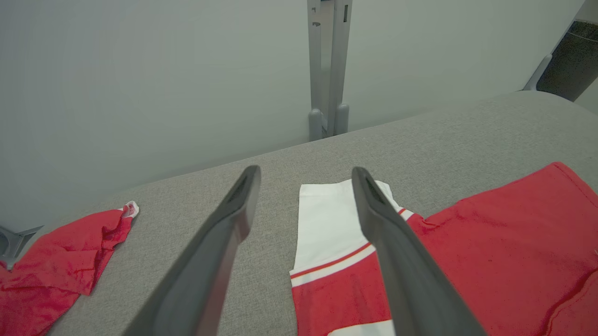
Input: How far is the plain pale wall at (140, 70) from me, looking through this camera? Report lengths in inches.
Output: About 18.0 inches.
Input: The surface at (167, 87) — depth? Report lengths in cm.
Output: Around 49.9 centimeters.
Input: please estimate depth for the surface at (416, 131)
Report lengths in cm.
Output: Depth: 40.9 centimeters.
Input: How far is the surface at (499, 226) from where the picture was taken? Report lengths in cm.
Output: About 26.4 centimeters.
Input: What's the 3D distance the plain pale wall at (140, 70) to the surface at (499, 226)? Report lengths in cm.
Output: approx 65.4 centimeters
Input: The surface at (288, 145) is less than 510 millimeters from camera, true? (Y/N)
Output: N
